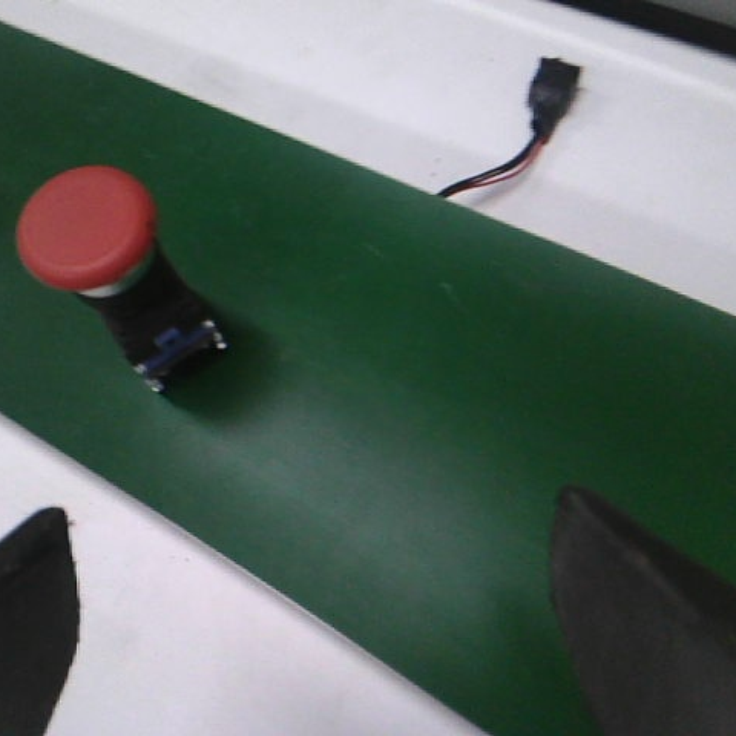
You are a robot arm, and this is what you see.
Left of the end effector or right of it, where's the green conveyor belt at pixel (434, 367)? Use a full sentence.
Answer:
The side of the gripper that the green conveyor belt at pixel (434, 367) is on is the right.
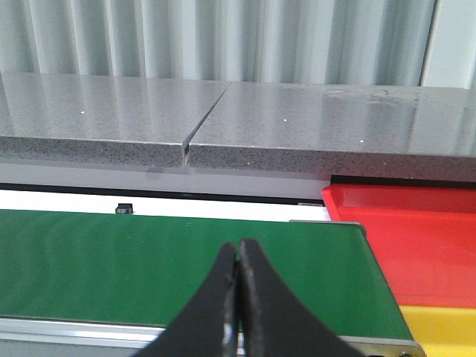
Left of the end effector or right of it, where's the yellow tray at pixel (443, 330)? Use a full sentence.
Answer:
The side of the gripper that the yellow tray at pixel (443, 330) is on is the right.
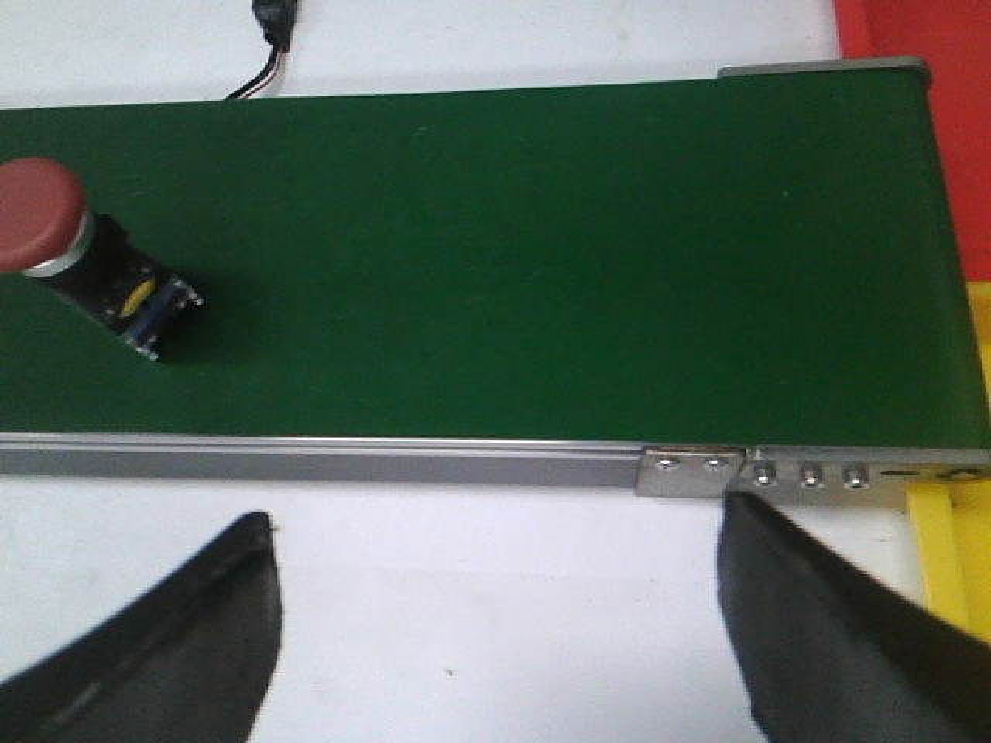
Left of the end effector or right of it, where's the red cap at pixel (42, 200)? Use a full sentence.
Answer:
The side of the gripper that the red cap at pixel (42, 200) is on is the left.
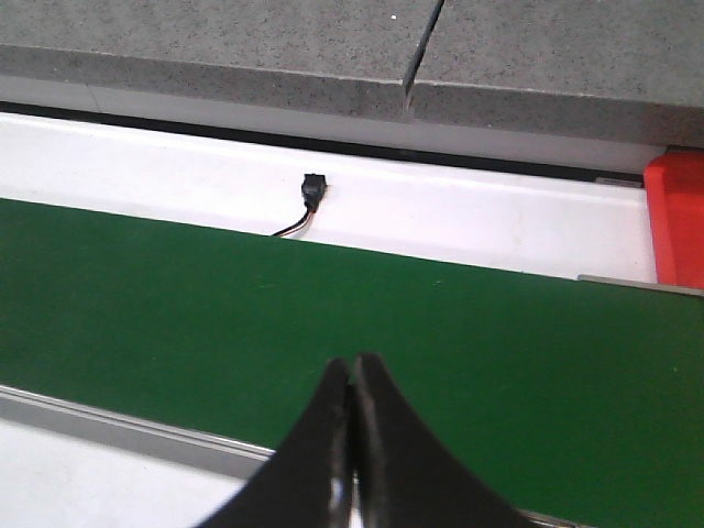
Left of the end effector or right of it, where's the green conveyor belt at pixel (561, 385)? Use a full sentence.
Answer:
The side of the gripper that the green conveyor belt at pixel (561, 385) is on is the right.
